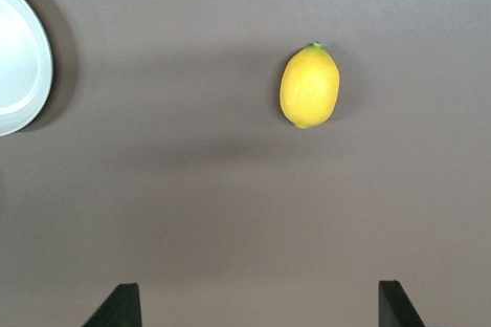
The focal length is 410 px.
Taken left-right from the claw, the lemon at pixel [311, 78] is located four centimetres right.
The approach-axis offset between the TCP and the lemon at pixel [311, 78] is twenty-five centimetres.
